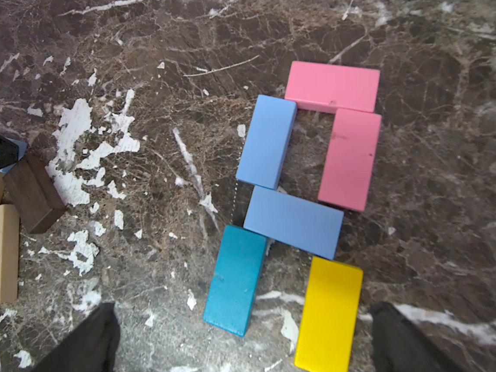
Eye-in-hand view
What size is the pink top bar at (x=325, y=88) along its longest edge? 0.060 m
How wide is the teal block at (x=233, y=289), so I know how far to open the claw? 0.029 m
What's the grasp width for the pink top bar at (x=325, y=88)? 0.031 m
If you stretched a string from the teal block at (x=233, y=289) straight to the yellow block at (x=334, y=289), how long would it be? 0.064 m
